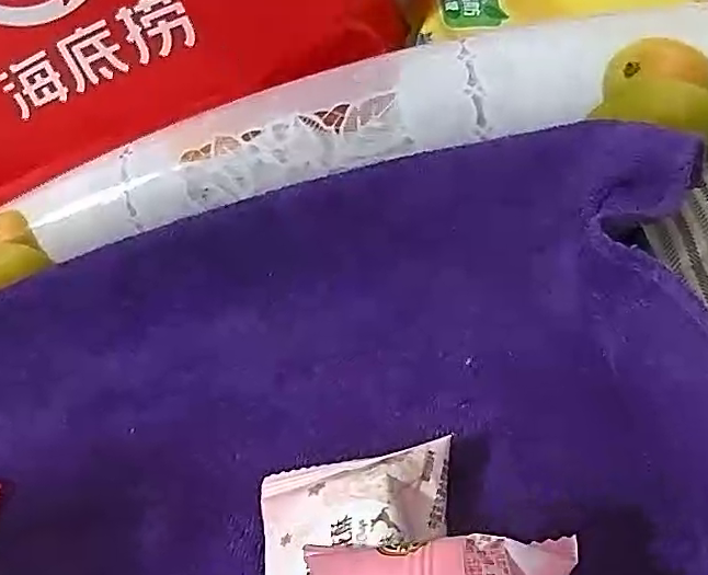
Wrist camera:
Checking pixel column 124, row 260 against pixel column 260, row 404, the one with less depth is pixel column 260, row 404.
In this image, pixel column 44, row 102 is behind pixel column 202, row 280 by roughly 38 mm.
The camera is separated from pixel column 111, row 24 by 243 mm.
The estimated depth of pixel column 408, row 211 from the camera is 212 mm.
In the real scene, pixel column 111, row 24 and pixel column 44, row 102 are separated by 51 mm, point to point.
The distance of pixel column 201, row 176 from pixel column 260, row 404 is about 82 mm.
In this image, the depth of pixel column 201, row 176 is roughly 226 mm.
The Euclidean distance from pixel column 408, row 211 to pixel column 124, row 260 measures 103 mm.
